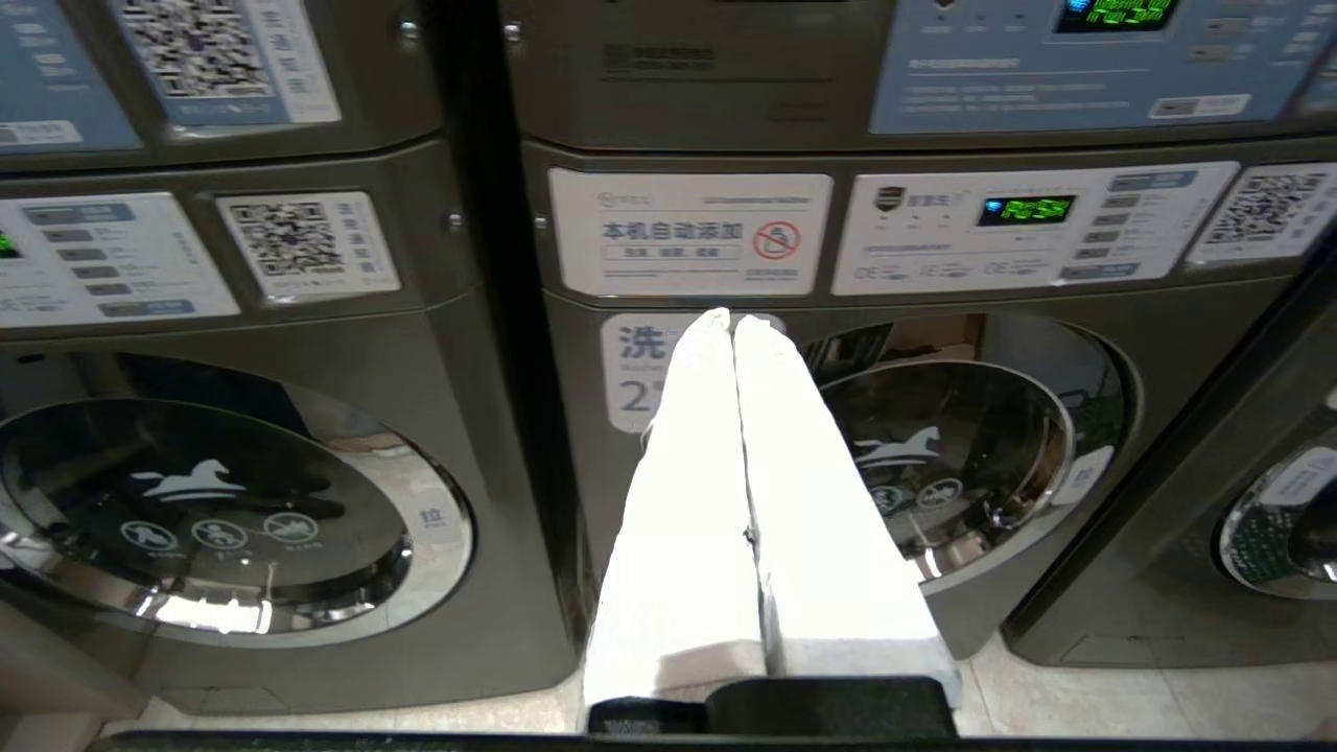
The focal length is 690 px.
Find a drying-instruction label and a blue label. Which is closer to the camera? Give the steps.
Drying-instruction label: pixel (661, 233), depth ≈ 49.1 cm
Blue label: pixel (63, 116), depth ≈ 39.6 cm
Comparison: 39.6 < 49.1
Answer: blue label
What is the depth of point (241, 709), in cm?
110.3
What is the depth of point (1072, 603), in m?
1.038
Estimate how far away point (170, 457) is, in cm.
65.3
